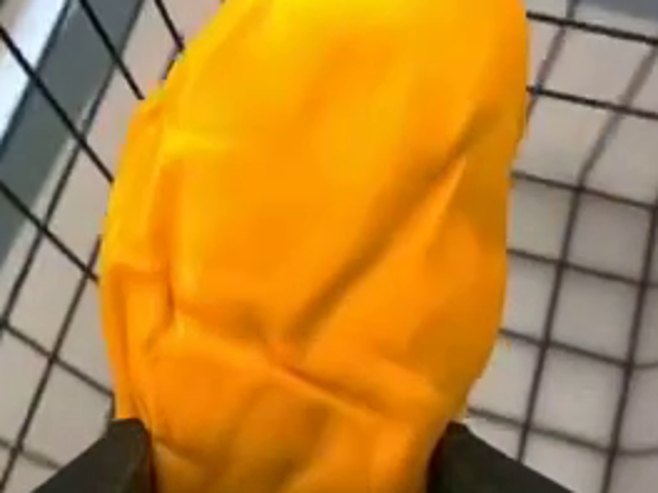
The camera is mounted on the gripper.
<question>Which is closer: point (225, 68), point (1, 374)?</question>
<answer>point (225, 68)</answer>
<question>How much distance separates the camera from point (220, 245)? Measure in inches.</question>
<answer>3.8 in</answer>
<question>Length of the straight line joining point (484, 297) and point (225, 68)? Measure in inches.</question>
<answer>1.6 in</answer>
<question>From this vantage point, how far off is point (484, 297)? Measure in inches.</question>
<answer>4.0 in</answer>
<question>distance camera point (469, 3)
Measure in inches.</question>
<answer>3.8 in</answer>
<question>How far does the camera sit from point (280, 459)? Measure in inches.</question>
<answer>3.8 in</answer>
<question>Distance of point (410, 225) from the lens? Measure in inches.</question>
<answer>3.8 in</answer>
